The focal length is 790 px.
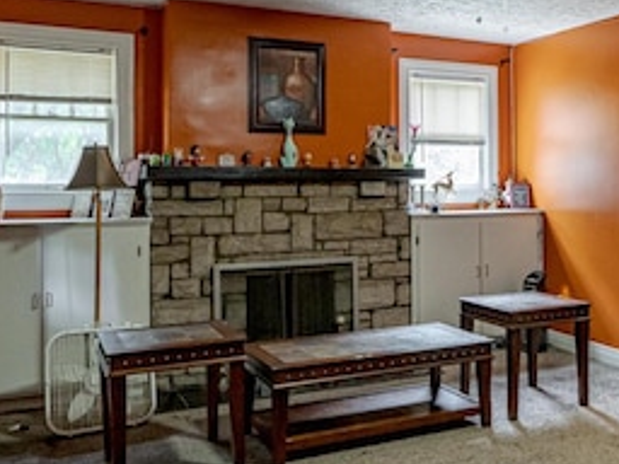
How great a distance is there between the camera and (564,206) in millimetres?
5932

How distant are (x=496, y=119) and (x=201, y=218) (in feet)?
8.83

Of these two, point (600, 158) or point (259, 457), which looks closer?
point (259, 457)

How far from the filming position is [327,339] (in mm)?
4223

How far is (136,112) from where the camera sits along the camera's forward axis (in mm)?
5696

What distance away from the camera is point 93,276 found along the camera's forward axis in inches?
201

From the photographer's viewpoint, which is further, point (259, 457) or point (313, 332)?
point (313, 332)

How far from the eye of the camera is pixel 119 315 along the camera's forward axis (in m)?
5.15

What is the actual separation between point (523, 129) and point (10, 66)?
378 centimetres

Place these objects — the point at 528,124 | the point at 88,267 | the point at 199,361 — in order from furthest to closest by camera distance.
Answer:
1. the point at 528,124
2. the point at 88,267
3. the point at 199,361

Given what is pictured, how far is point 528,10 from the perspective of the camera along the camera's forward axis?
5167mm

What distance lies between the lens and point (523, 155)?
21.2 ft

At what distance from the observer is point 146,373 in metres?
3.70

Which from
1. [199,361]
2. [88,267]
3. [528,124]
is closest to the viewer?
[199,361]

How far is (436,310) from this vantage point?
584 cm

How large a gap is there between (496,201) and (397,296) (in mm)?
1382

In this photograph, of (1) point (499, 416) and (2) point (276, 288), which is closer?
(1) point (499, 416)

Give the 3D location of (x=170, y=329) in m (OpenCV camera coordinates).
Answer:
(-0.65, 0.47, 4.17)

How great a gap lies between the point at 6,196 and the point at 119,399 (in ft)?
7.54

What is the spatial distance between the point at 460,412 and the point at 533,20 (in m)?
2.93

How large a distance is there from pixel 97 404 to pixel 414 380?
1842mm

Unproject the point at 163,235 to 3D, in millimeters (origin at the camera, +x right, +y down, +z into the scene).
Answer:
(-872, 10, 5249)

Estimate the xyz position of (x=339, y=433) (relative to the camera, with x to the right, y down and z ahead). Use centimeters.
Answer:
(17, 98, 397)
